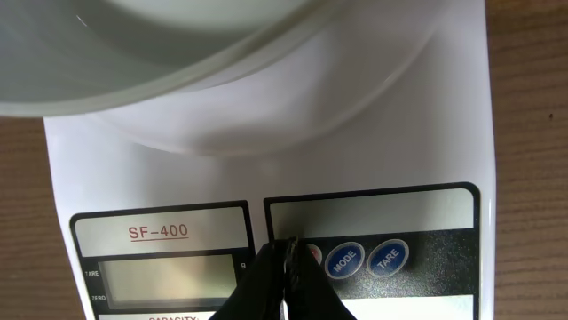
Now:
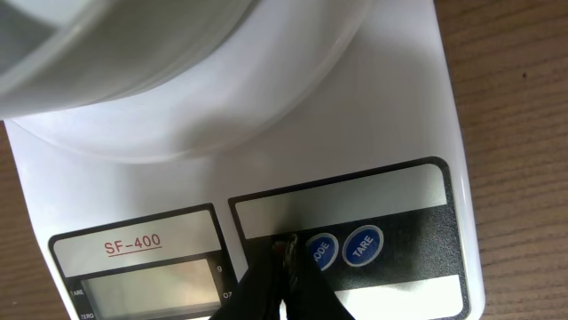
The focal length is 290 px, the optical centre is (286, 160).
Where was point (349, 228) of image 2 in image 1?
[376, 240]
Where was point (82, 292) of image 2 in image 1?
[97, 273]
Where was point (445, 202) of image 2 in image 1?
[471, 225]
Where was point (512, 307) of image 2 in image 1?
out of view
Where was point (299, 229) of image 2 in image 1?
[327, 236]
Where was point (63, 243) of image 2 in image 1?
[86, 222]
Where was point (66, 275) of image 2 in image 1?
[83, 254]
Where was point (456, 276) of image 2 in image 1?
[470, 296]
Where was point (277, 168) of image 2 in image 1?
[317, 174]
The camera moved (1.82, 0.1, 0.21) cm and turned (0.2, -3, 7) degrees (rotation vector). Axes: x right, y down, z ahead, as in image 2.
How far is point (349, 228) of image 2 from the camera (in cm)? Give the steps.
In image 1: (376, 240)
Lens distortion: small
Corrected for the turn = (376, 240) rotated by (-0.2, 3, -7) degrees = (402, 230)
Shift in x = 402 - 349 = 53 px
Pixels from centre = 402 - 286 = 116 px
Depth = (focal length × move right - pixels from centre × move ahead) / shift = (290 × 1.82 - 116 × 0.21) / 53 = (527.8 - 24.36) / 53 = 503.44 / 53 = 9.5 cm
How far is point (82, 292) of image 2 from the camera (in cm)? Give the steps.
In image 1: (97, 273)
Lens distortion: small
Corrected for the turn = (97, 273) rotated by (-0.2, 3, -7) degrees = (132, 291)
Shift in x = 132 - 82 = 50 px
Pixels from centre = 132 - 286 = -154 px
Depth = (focal length × move right - pixels from centre × move ahead) / shift = (290 × 1.82 - (-154) × 0.21) / 50 = (527.8 - (-32.34)) / 50 = 560.14 / 50 = 11.2 cm
